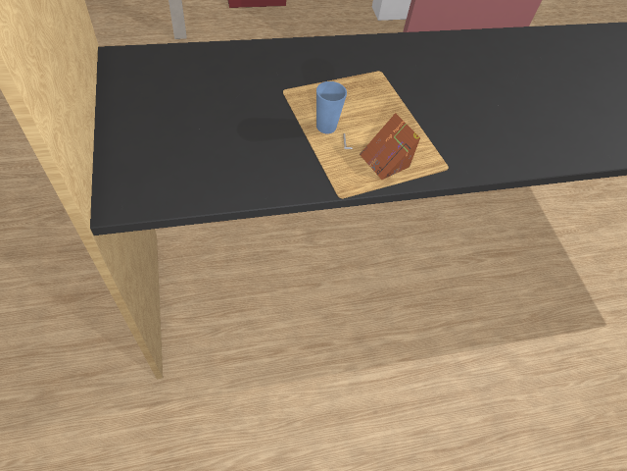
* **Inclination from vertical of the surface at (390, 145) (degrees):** 41
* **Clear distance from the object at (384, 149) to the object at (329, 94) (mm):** 84
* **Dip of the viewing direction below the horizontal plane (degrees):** 56
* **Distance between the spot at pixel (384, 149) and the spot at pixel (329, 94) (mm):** 175
